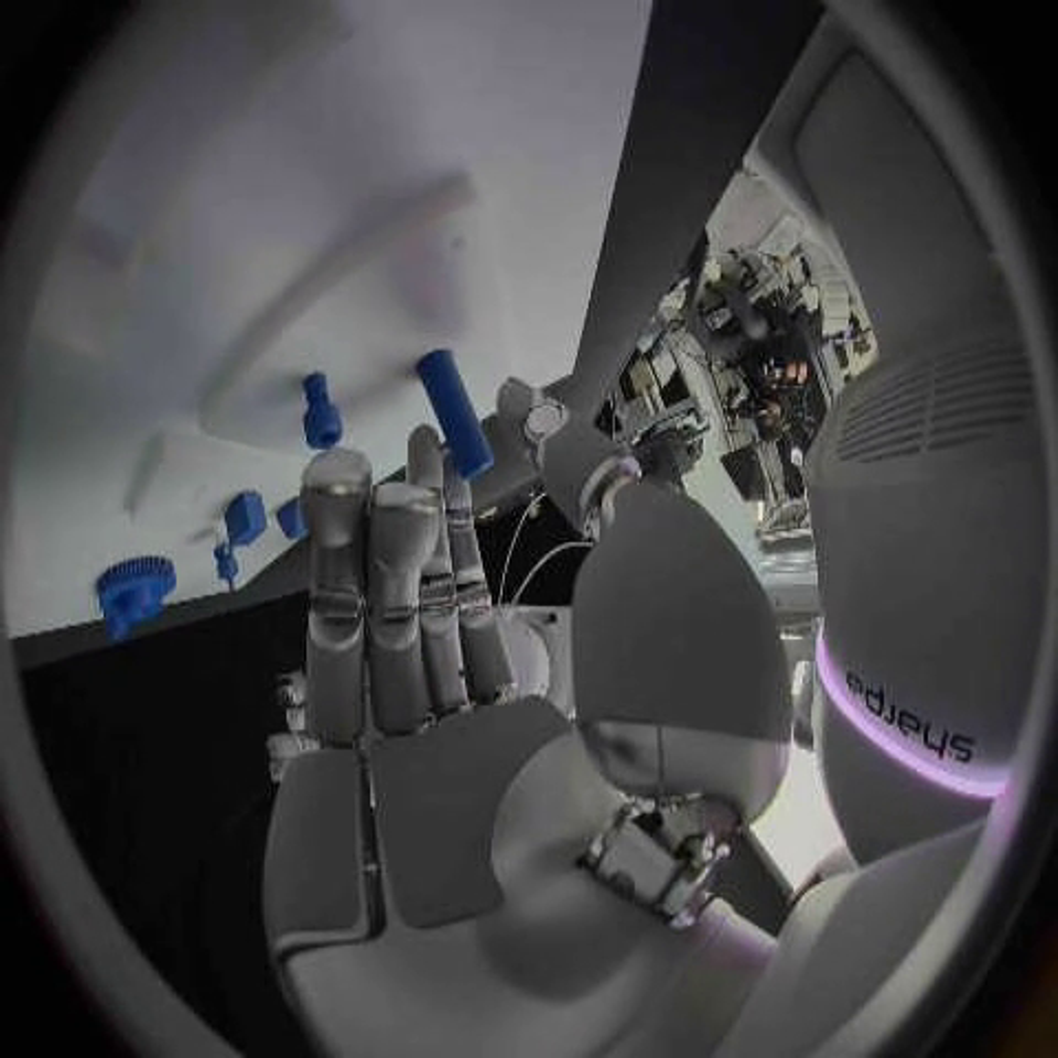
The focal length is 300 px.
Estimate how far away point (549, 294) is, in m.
0.12
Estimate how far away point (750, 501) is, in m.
2.41
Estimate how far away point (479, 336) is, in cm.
12.3
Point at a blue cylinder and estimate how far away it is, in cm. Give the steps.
Location: (472, 452)
Edge pixels: (432, 354), (479, 473)
Size in pixels = √((479 - 432)² + (473 - 354)²) = 128 px
Real size ≈ 4.5 cm
Distance from the camera = focal length · real size / size in pixels = 300 · 4.5 / 128 = 10.5 cm
